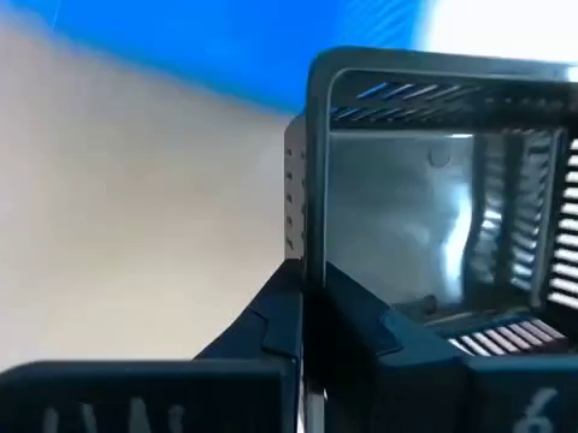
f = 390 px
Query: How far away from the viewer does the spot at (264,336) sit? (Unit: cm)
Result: 6.5
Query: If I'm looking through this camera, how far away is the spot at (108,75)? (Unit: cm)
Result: 17.4
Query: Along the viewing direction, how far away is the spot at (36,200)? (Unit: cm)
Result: 16.7
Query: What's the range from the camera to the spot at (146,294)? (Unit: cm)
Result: 18.3
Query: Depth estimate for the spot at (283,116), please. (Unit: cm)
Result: 20.3
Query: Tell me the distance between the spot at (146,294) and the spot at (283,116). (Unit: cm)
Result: 11.1
